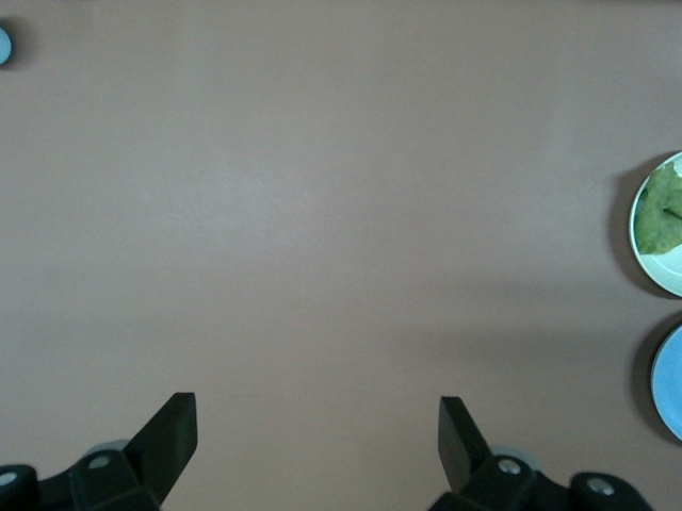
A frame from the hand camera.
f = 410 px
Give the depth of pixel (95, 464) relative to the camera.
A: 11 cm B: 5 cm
A
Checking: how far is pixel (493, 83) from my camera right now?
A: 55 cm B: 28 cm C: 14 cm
A
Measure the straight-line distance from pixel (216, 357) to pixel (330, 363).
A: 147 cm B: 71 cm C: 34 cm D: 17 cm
D
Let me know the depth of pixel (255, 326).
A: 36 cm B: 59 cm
B
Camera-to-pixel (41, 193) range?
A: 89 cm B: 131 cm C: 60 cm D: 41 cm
C
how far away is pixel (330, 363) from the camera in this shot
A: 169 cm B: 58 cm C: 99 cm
B
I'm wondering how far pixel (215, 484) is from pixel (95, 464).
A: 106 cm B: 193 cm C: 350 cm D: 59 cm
D
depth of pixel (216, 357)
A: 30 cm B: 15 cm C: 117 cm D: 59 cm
D
